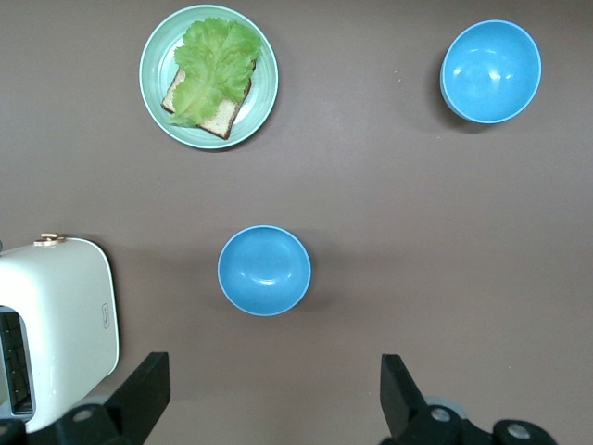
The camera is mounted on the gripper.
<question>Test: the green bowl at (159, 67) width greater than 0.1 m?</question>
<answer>yes</answer>
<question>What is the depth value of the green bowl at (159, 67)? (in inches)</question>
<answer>20.5 in or so.</answer>
